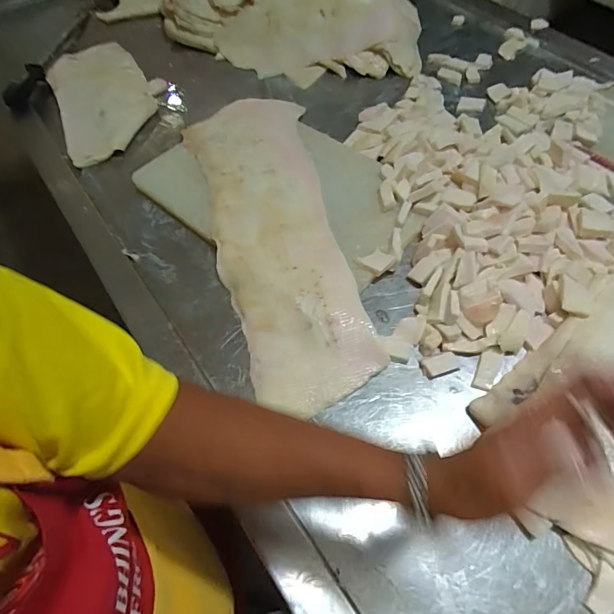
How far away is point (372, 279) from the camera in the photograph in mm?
624

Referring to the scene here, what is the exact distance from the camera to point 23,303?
0.276 meters

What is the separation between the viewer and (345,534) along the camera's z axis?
0.473 meters

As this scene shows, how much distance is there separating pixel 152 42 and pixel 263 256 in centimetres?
62.9

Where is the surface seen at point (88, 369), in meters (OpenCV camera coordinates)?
(-0.150, 0.043, 0.303)

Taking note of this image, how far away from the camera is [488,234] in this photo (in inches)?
23.54

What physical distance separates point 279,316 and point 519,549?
0.375 m

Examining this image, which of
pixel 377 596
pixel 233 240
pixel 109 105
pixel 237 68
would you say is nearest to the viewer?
pixel 377 596

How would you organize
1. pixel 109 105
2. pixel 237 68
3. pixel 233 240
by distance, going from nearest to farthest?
1. pixel 233 240
2. pixel 109 105
3. pixel 237 68

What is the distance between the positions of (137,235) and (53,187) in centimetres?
18.6

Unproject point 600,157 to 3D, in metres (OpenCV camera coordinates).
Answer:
(0.477, -0.243, 0.717)

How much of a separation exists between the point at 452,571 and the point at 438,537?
3.2cm

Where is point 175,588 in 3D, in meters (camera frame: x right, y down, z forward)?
(-0.133, 0.284, 0.445)

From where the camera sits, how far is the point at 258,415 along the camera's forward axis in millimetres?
341

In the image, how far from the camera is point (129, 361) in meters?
0.329

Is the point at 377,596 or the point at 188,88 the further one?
the point at 188,88

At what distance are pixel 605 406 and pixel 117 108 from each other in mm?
861

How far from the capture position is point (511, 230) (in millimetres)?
597

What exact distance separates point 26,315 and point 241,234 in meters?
0.398

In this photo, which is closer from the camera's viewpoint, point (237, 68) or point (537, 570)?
point (537, 570)

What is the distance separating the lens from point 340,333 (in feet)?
1.887

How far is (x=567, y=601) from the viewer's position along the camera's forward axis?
433 millimetres

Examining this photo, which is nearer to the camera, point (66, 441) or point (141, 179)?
point (66, 441)
